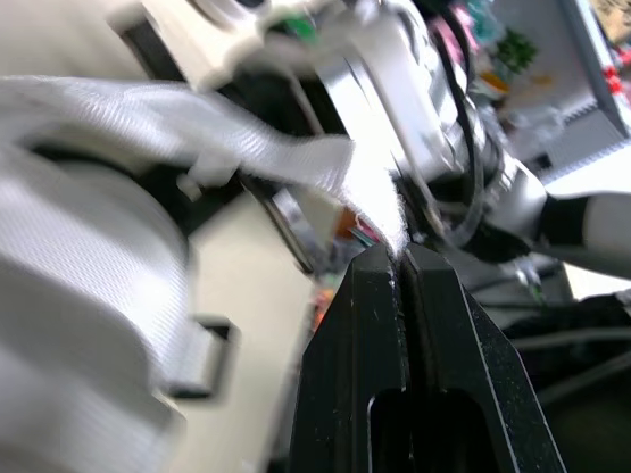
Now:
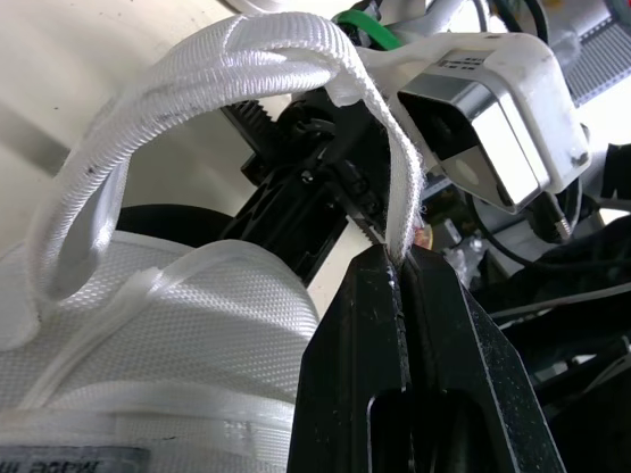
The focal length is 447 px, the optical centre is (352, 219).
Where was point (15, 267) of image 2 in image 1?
out of view
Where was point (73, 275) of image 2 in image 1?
out of view
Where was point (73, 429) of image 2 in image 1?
out of view
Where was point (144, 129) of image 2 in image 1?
moved
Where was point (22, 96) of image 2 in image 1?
out of view
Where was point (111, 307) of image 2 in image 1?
out of view
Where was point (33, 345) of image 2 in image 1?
out of view
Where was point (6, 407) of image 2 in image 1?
out of view
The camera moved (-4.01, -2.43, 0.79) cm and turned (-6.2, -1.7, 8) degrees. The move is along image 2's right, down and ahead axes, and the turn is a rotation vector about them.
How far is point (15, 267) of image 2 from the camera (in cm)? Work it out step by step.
In image 1: out of view, so can't triangulate
Depth ≈ 9.4 cm
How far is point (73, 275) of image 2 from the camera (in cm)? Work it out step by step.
In image 1: out of view, so can't triangulate
Depth ≈ 9.2 cm
